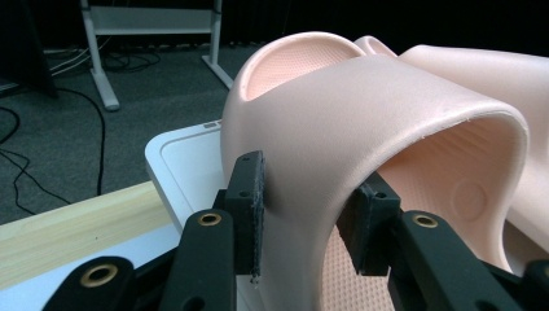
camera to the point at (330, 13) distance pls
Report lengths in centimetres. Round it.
148 cm

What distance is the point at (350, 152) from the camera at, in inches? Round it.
3 in

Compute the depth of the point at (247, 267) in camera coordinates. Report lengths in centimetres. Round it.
8 cm

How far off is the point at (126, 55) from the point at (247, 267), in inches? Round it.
87 in

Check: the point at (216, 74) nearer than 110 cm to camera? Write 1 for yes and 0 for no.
0

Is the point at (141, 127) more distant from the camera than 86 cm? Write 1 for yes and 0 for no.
1

